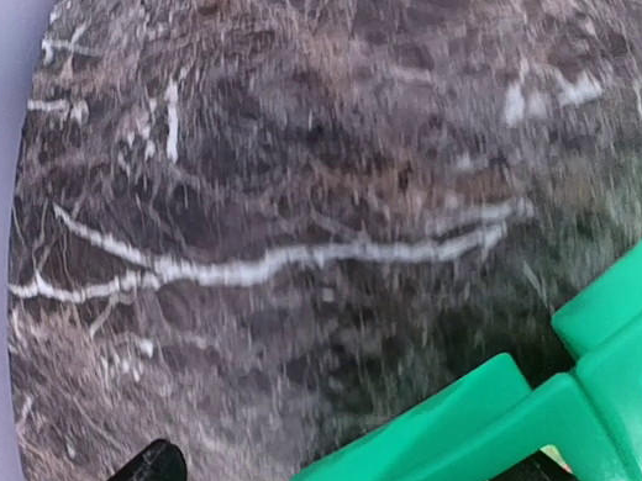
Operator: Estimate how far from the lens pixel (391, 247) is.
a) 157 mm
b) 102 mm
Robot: a
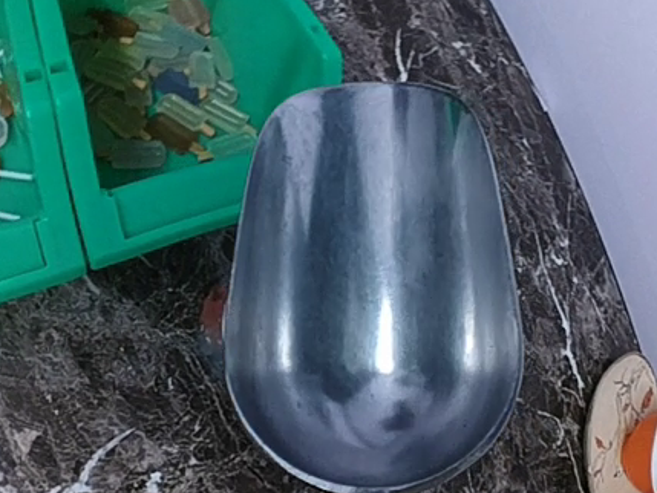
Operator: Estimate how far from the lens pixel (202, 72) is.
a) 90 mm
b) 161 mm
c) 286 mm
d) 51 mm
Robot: c
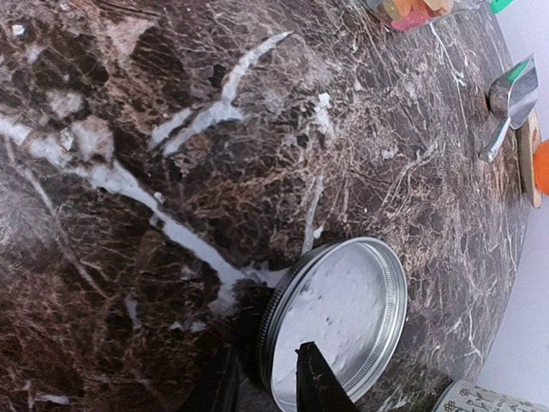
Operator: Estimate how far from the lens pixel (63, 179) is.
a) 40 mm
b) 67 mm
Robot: b
